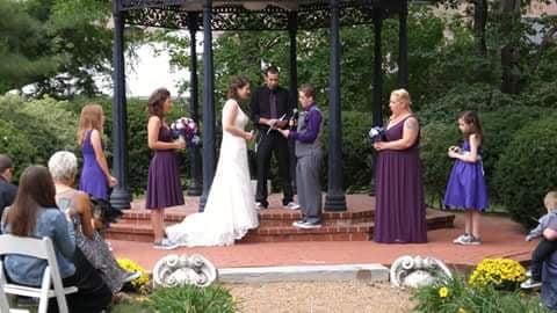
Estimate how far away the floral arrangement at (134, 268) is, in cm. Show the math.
Edges: (129, 259), (129, 292)
True size ≈ 29.8 cm
Size in pixels = 292 − 259 = 33 px
Focal length ≈ 910 px
Distance from the camera = focal length × true size / size in pixels = 910 × 29.8 / 33 = 821.8 cm
